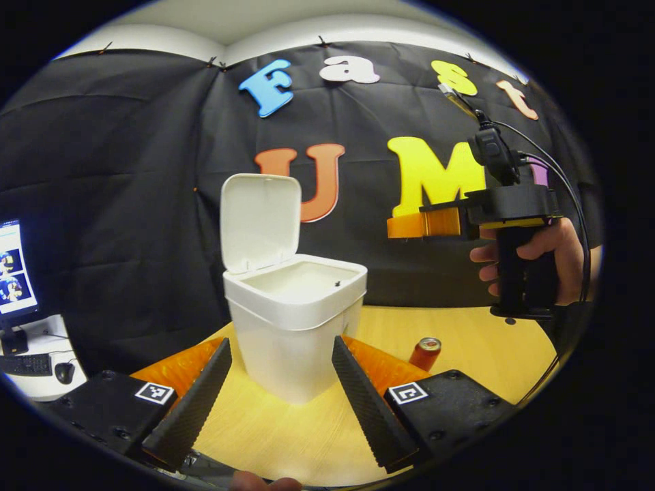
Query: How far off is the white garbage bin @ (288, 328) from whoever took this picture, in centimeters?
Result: roughly 24.4cm
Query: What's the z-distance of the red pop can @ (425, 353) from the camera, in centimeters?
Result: roughly 35.3cm
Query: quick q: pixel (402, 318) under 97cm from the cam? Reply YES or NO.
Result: YES
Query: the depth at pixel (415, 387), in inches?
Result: roughly 2.8in
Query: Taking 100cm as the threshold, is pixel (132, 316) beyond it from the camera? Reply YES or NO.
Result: NO
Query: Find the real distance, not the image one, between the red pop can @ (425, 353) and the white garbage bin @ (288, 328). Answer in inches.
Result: roughly 11.7in
